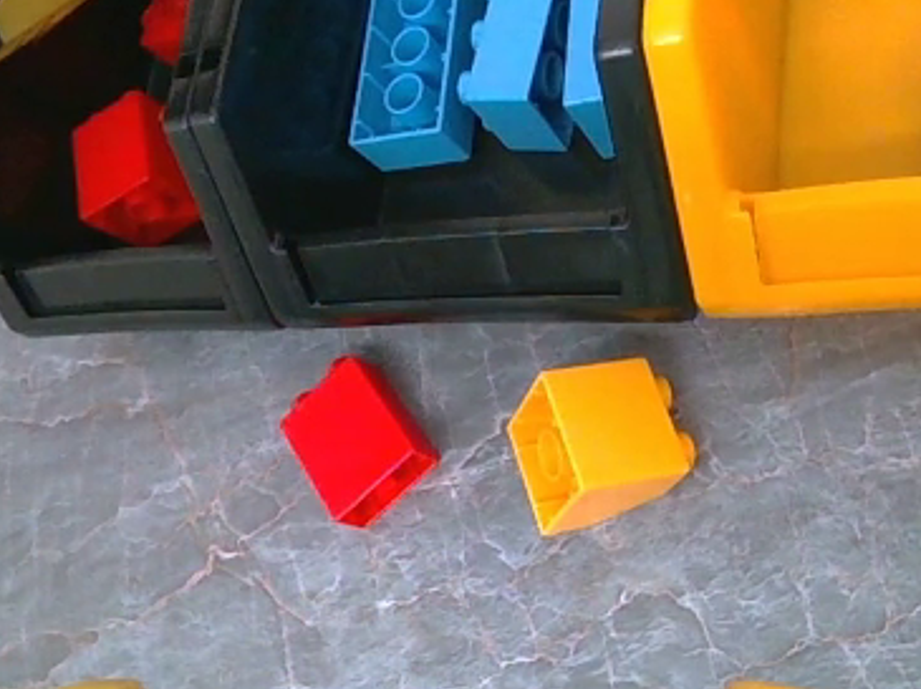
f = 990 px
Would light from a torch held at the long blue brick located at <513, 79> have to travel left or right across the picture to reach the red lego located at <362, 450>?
left

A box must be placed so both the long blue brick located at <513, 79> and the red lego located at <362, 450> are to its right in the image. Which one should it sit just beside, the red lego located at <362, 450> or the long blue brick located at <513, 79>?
the red lego

